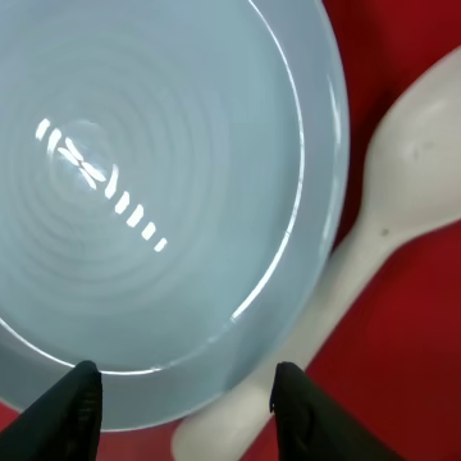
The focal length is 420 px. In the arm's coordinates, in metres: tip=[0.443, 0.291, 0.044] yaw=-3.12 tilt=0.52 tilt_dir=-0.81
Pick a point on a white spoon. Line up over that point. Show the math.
White spoon: at (460, 127)
Where the gripper would land: (233, 331)
Error right in the picture ≈ 0.058 m
Error up in the picture ≈ 0.060 m
Picture right, in the arm's axes = (cos(yaw), sin(yaw)) = (cos(-3.12), sin(-3.12)) = (-1.000, -0.022)
Picture up, in the arm's axes = (-sin(yaw), cos(yaw)) = (0.022, -1.000)
Move = error right × picture right + error up × picture up = 0.058 × (-1.000, -0.022) + 0.060 × (0.022, -1.000) = (-0.057, -0.061) m
New position = tip + move = (0.443, 0.291) + (-0.057, -0.061) = (0.386, 0.230) m
Distance to move = √((-0.057)² + (-0.061)²) = 0.083 m
Lined up before the move (within 0.02 m)? 0.083 ≥ 0.02, so no
